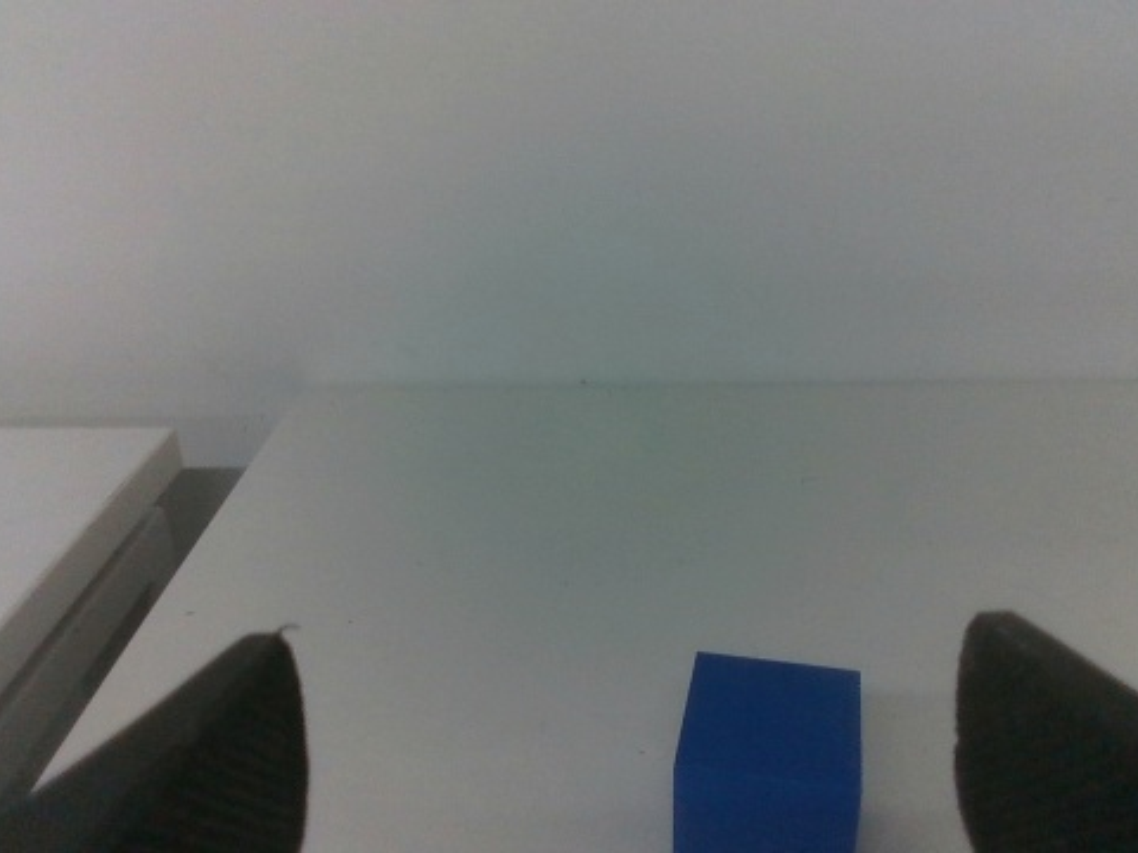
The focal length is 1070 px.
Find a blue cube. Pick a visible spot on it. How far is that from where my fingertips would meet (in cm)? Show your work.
Where the fingertips would meet: at (630, 706), depth ≈ 11.9 cm
Blue cube: at (771, 757), depth ≈ 29.2 cm
Ahead = object depth − fingertip depth = 29.2 − 11.9 = 17.3 cm
Right of the fingertips ≈ 4.4 cm
Down from the fingertips ≈ 5.9 cm
Straight-line distance = √(ahead² + right² + down²) = √(17.3² + 4.4² + 5.9²) = 18.8 cm
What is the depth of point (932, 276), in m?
0.602
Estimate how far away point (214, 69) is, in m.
0.567
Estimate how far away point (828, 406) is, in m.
0.608
